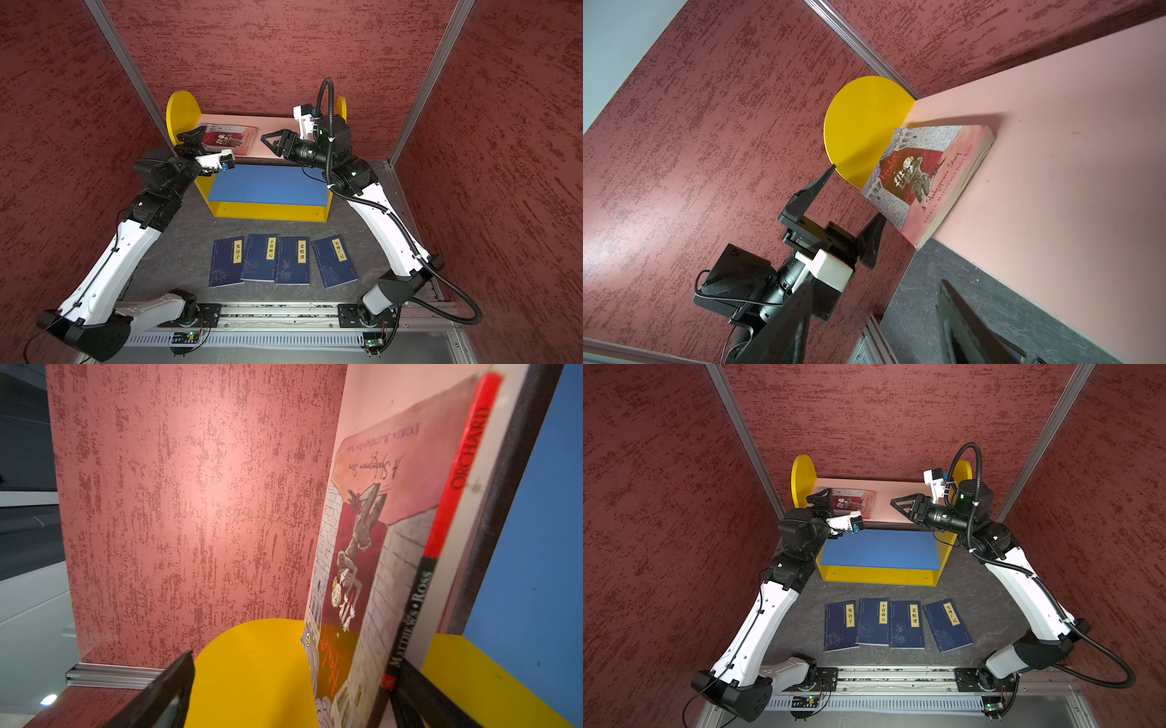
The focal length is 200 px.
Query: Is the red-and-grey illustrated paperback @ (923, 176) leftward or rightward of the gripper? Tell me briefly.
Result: Horizontally, the red-and-grey illustrated paperback @ (923, 176) is offset from the gripper to the right.
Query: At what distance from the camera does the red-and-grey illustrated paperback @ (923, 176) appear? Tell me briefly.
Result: The red-and-grey illustrated paperback @ (923, 176) lies at roughly 0.254m from the camera.
